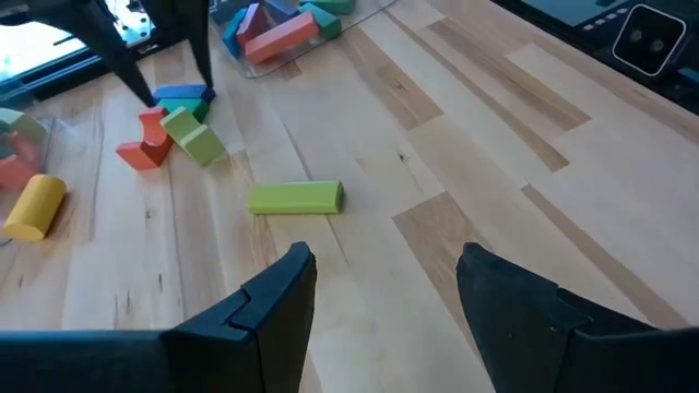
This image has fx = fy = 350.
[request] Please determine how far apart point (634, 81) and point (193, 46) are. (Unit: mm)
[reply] 344 mm
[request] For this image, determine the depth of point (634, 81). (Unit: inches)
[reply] 11.2 in
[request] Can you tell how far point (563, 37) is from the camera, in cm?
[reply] 33.5 cm
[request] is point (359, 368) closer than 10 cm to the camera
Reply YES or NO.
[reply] NO
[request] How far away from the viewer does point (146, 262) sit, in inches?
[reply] 11.3 in
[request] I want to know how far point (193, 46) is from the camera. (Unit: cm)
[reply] 24.8 cm
